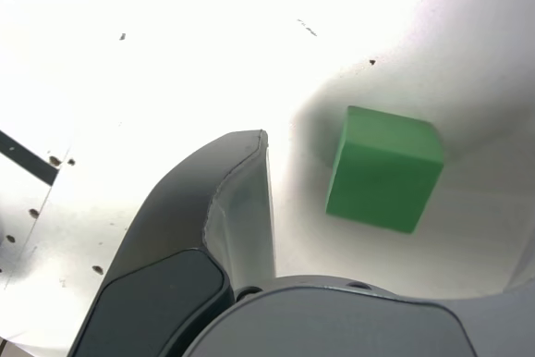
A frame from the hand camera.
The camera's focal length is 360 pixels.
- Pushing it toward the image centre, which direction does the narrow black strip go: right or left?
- Right
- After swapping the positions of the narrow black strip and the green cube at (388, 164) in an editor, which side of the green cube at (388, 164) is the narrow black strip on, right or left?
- Right
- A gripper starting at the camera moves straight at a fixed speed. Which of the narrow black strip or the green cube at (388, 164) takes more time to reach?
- The narrow black strip
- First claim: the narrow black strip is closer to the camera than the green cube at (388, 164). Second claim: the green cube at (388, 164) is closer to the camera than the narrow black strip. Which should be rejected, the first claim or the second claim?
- The first claim
